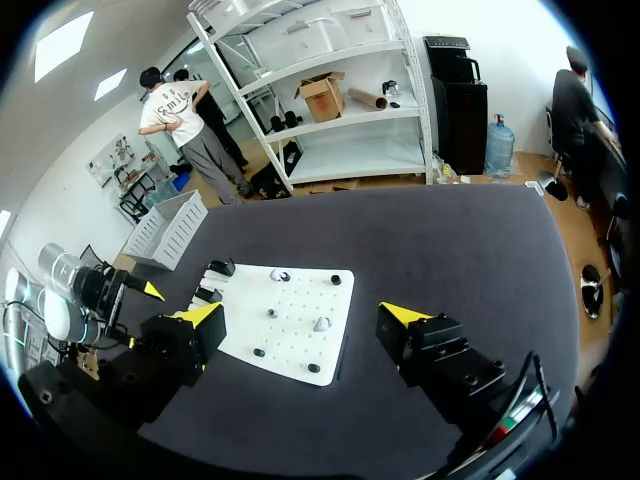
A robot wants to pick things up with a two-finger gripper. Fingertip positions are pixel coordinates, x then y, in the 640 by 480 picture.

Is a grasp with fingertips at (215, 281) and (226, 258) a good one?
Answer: Yes

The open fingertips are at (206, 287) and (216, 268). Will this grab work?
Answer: No

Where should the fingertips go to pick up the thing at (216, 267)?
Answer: [[224, 286], [234, 256]]

